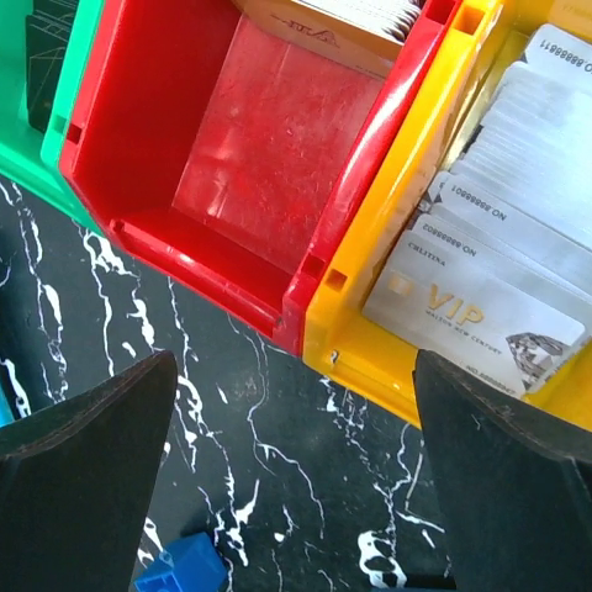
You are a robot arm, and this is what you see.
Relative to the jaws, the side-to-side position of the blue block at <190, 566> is 6.4cm left.
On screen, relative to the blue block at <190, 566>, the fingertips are higher.
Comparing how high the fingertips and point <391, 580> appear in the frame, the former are higher.
